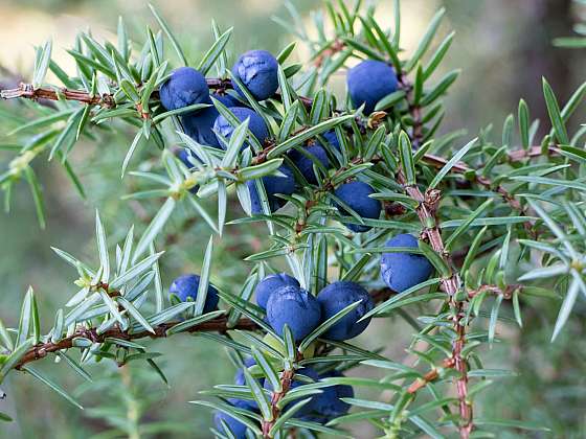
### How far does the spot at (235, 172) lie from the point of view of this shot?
around 13.3 cm

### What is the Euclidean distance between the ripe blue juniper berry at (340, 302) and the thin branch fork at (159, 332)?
around 2.7 cm

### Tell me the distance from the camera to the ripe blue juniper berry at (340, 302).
around 14.6 cm

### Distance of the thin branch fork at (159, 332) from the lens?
around 14.8 cm

